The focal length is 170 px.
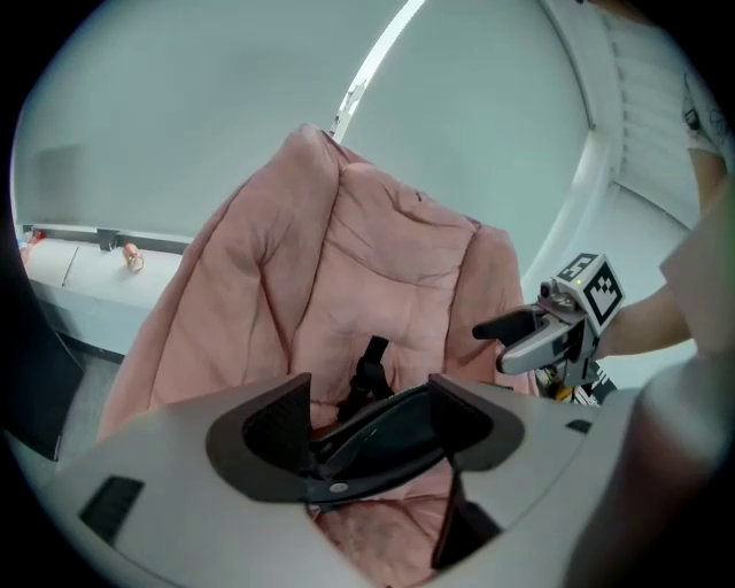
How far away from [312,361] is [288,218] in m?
0.237

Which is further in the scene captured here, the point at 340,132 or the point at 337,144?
the point at 340,132

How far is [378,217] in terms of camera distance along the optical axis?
0.340 m

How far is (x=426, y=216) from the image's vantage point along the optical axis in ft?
1.185

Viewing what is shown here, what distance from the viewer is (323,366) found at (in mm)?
293

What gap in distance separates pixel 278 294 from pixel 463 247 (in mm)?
439

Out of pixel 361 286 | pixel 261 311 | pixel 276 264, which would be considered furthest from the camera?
pixel 361 286

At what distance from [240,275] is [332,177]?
24.6cm

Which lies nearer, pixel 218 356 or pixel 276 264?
pixel 218 356

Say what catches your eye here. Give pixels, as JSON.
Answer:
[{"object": "narrower webbing strap", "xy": [371, 365]}]

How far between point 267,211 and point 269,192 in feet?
0.105

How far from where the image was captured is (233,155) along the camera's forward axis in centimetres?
32.7

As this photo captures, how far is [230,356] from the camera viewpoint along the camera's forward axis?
0.148 metres

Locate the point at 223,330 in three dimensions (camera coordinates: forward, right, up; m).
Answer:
(0.148, -0.154, -0.039)

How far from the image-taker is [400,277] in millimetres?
396

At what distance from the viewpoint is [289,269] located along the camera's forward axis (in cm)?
24.9

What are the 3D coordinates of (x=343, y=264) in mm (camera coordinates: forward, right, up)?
(347, -53, 57)

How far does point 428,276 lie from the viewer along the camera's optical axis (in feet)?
1.336
